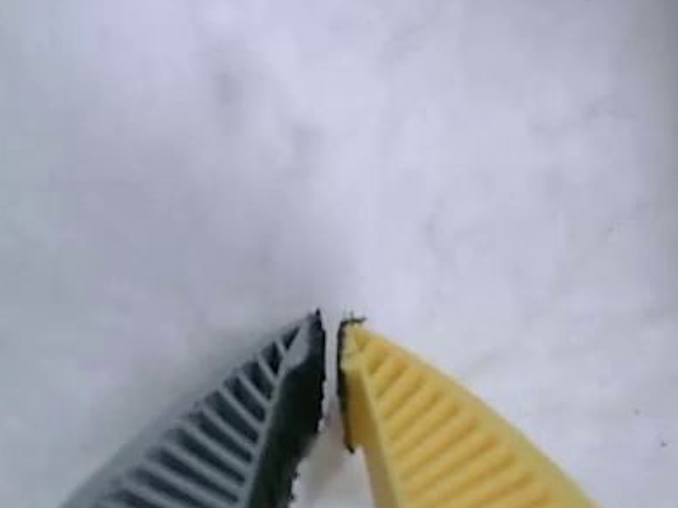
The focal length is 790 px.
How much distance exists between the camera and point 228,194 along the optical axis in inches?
5.40

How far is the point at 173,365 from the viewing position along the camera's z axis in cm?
14.4

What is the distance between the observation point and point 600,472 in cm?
13.7

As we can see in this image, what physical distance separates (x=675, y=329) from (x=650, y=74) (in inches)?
1.69

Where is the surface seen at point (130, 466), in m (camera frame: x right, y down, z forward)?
(-0.025, 0.025, 0.096)

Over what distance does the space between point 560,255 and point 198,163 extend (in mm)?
64

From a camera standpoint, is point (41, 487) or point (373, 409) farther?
point (41, 487)

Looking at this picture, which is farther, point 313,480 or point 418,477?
point 313,480

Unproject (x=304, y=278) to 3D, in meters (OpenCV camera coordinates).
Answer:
(-0.006, 0.004, 0.138)

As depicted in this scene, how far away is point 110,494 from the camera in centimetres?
9.2

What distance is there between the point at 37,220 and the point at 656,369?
0.361 ft

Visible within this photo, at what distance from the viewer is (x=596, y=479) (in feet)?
0.45

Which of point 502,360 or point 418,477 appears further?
point 502,360

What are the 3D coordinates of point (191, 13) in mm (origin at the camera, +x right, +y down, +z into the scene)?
(-25, -40, 133)

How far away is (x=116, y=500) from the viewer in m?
0.09

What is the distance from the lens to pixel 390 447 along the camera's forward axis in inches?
4.07

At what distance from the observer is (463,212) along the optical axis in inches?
5.21

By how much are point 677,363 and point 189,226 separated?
0.09 m

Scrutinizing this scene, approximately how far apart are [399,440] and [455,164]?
49 mm

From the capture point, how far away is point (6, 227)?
0.470 feet

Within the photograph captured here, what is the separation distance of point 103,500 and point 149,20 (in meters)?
0.08
